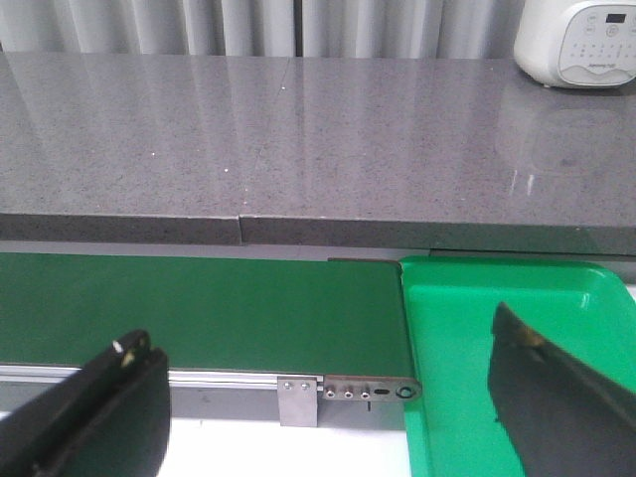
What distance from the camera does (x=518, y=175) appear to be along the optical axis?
0.635 m

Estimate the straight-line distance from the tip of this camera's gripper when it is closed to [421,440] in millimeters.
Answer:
334

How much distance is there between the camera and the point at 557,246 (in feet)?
1.834

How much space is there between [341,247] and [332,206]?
0.165ft

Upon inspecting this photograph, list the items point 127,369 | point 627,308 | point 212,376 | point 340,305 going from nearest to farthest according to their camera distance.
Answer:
point 127,369
point 212,376
point 340,305
point 627,308

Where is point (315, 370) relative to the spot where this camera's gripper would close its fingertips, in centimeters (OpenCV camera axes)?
(-0.2, 8.9, 29.7)

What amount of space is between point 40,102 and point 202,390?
2.174 ft

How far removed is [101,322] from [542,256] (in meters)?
0.486

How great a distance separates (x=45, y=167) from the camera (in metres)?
0.653

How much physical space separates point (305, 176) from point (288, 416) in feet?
1.004

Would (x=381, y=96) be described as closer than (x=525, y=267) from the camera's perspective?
No

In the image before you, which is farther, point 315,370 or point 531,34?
point 531,34

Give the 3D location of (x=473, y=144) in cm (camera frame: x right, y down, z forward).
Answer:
(22.9, -11.9, 71.0)

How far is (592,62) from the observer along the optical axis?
0.818m

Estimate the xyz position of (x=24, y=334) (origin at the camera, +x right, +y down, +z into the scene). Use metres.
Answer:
(-0.261, 0.096, 0.444)

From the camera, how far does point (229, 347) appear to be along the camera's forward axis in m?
0.433

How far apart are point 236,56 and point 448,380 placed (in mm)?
846

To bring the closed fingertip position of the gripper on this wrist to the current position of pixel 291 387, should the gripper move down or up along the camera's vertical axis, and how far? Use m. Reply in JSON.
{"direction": "down", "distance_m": 0.103}

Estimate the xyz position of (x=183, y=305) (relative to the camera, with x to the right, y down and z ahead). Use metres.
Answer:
(-0.126, 0.076, 0.472)

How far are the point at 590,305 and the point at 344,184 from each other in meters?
0.319

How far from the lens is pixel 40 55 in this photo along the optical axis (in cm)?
107.9

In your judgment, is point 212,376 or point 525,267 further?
point 525,267

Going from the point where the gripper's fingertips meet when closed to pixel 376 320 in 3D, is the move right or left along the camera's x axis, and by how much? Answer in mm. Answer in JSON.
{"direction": "right", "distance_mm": 55}

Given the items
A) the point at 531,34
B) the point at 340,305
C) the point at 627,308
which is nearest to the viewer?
the point at 340,305

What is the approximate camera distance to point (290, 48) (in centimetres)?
107.5

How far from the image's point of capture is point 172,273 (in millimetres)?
508

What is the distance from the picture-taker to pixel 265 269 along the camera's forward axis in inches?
20.27
